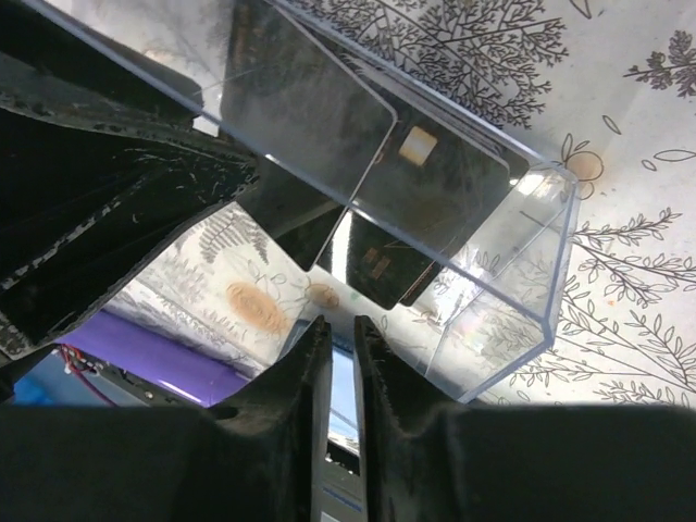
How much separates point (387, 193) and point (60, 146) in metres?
0.094

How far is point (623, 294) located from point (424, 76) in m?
0.098

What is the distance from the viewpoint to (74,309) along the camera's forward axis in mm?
118

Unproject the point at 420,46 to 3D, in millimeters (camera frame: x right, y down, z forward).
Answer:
(21, -62, 137)

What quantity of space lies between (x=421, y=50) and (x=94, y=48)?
0.093 m

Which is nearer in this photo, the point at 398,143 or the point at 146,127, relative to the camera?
the point at 146,127

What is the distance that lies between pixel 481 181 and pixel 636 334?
81 mm

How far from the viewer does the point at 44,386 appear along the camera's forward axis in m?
0.712

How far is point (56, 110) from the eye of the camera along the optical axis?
0.089 m

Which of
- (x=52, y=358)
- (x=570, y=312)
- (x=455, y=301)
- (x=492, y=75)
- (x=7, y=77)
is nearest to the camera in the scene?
(x=7, y=77)

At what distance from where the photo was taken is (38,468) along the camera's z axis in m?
0.031

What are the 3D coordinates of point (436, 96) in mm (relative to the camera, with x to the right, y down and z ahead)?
(27, -50, 144)

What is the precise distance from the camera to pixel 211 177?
0.444 feet

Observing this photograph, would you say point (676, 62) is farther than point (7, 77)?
Yes

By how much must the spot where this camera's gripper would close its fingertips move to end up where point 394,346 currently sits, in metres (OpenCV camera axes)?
(0.025, 0.023, 0.087)

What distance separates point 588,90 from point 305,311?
0.170 meters

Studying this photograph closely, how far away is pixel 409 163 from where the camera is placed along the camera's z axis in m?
0.153

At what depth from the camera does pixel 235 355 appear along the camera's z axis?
327mm

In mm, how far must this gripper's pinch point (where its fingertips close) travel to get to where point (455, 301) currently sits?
66

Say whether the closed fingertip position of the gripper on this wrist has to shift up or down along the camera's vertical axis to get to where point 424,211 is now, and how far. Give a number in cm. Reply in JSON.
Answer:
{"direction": "up", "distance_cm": 3.6}

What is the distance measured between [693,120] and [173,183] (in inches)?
5.33

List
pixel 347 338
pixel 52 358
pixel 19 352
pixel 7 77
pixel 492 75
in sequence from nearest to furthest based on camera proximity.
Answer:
pixel 7 77, pixel 19 352, pixel 492 75, pixel 347 338, pixel 52 358

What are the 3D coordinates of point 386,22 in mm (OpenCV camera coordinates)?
(11, -69, 137)

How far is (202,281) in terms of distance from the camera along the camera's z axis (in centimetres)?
28.3

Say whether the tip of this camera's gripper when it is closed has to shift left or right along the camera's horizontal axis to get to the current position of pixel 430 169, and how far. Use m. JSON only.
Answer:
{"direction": "right", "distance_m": 0.028}

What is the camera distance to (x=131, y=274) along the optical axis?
5.08 inches

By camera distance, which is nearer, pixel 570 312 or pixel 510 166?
pixel 510 166
